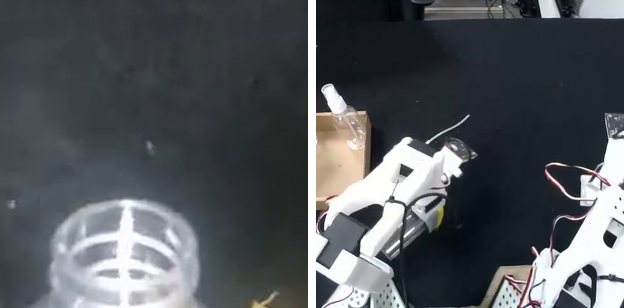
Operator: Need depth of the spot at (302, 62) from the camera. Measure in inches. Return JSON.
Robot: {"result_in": 4.3}
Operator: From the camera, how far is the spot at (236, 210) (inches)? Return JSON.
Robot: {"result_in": 4.9}
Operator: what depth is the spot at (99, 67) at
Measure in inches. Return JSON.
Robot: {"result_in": 4.2}
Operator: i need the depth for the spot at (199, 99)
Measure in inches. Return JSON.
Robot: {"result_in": 4.4}
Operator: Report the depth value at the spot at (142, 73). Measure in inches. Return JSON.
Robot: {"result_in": 4.2}
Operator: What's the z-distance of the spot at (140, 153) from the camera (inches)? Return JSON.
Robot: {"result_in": 4.5}
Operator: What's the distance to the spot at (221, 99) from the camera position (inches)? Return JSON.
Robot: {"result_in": 4.4}
